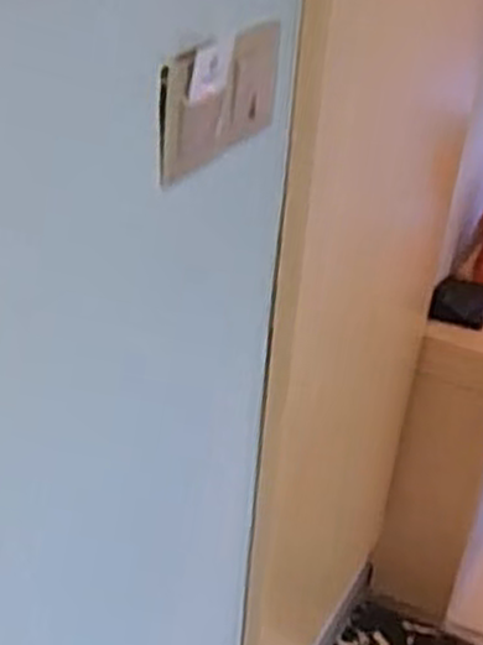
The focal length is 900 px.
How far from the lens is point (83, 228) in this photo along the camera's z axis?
83.1 cm

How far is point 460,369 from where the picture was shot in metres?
1.471

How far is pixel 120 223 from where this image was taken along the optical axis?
842 millimetres

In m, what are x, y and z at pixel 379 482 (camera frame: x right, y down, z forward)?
(0.243, 0.281, 1.563)

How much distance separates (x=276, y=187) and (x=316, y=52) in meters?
0.126

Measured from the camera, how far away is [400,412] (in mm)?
1522

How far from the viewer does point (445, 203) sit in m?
1.339

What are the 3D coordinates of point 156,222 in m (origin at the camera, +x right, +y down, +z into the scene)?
(-0.079, -0.091, 0.855)

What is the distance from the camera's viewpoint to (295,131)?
0.846 metres

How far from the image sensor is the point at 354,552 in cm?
157.9

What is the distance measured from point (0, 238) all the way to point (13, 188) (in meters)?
0.044

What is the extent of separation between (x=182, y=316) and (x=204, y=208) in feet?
0.354

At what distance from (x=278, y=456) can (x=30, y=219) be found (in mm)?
416

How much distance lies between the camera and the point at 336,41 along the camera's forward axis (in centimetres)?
80.8

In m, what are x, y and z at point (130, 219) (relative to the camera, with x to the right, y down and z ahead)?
(-0.102, -0.093, 0.845)

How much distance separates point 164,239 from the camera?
86.1 centimetres
